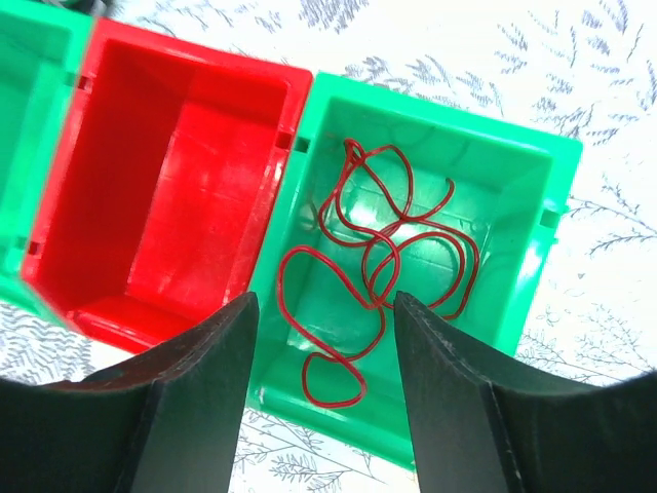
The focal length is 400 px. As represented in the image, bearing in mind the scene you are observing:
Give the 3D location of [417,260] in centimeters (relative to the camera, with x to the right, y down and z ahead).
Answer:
(5.5, 0.6, 25.0)

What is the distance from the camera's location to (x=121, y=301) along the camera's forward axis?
267 millimetres

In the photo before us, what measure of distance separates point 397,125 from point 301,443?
0.205 meters

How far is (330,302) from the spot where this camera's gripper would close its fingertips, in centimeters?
11.0

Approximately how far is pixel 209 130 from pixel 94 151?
7.8cm

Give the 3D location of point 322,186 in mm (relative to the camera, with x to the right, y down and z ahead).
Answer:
(-3, -35, 218)

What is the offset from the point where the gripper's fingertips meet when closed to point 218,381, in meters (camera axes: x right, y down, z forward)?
(-0.025, 0.013, -0.052)

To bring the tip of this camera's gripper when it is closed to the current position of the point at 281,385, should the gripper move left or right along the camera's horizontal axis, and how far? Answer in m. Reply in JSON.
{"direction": "left", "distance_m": 0.024}

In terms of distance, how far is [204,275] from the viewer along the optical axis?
27.3cm

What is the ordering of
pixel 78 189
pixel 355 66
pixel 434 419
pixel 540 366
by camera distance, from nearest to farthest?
pixel 434 419
pixel 78 189
pixel 540 366
pixel 355 66

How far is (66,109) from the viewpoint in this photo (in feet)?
0.674

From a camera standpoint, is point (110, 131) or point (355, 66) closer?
point (110, 131)

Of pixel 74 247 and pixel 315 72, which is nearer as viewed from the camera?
pixel 74 247

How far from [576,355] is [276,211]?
0.196 metres

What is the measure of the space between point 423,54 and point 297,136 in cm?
12.5

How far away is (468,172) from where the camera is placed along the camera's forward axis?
8.80 inches

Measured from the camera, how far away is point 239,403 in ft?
0.393

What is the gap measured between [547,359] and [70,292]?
0.284 m

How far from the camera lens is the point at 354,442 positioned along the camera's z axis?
0.218 meters

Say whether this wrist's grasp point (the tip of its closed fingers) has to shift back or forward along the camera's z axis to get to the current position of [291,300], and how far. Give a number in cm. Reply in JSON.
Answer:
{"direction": "forward", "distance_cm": 8.8}

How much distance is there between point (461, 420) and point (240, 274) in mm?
133

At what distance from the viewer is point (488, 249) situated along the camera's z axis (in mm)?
233

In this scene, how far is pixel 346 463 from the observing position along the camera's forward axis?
0.257 meters

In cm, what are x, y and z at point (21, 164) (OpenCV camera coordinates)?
(-23.1, -6.4, 29.8)

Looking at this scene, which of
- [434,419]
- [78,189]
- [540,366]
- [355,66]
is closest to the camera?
[434,419]

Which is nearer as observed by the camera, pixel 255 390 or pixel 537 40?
pixel 255 390

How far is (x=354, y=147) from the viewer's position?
0.228 metres
